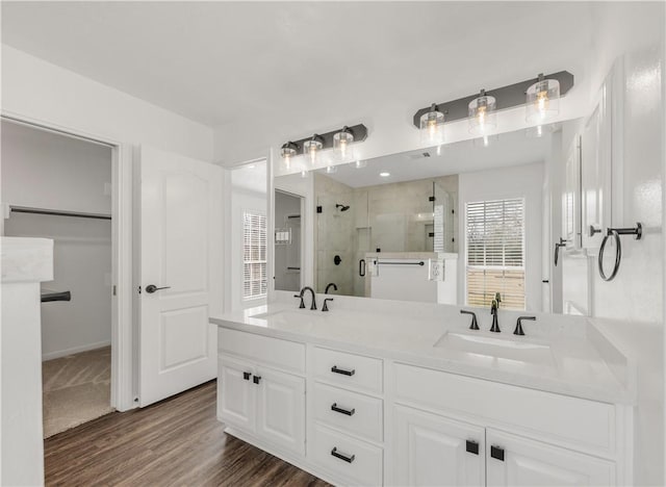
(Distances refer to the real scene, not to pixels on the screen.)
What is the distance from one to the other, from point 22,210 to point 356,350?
13.9 ft

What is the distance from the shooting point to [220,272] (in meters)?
3.18

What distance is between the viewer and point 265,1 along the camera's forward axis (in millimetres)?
1660

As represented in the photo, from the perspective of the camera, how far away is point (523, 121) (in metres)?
1.77

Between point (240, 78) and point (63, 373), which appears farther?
point (63, 373)

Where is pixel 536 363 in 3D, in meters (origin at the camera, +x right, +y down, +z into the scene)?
(0.86, 0.51, 1.36)

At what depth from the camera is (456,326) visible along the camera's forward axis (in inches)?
74.5

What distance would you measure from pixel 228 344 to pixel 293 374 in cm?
56

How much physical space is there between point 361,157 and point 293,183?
628 mm

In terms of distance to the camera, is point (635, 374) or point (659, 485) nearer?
point (659, 485)

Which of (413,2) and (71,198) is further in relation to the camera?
(71,198)

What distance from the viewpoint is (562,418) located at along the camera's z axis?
1116 millimetres

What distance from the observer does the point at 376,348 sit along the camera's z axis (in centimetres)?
149

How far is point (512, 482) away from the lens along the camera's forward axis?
120 cm

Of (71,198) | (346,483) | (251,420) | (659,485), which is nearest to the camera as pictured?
(659,485)

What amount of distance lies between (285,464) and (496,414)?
1262 millimetres

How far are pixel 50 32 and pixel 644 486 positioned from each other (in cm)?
337

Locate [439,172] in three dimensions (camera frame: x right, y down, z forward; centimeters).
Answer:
(67, -45, 202)

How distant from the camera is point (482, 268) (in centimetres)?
188

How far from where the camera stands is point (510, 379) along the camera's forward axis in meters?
1.20

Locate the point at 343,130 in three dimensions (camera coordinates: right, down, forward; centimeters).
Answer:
(8, -83, 235)

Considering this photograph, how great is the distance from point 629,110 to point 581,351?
1.00 metres

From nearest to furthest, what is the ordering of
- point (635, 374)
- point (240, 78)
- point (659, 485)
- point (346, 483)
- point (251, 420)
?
1. point (659, 485)
2. point (635, 374)
3. point (346, 483)
4. point (251, 420)
5. point (240, 78)
